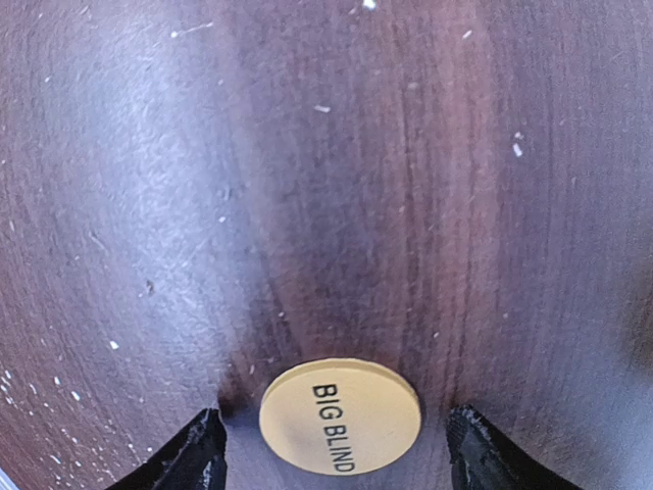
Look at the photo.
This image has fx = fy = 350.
what depth is point (581,304) at
A. 0.082 m B. 0.163 m C. 0.115 m D. 0.058 m
Answer:
A.
what depth is point (346,259) at
A. 0.080 m B. 0.037 m
Answer:
A.
what depth is the cream BIG BLIND button at pixel (340,414) at
A. 0.090 m B. 0.054 m
Answer:
A.
what depth is point (205,327) at
A. 0.047 m B. 0.086 m
Answer:
B.
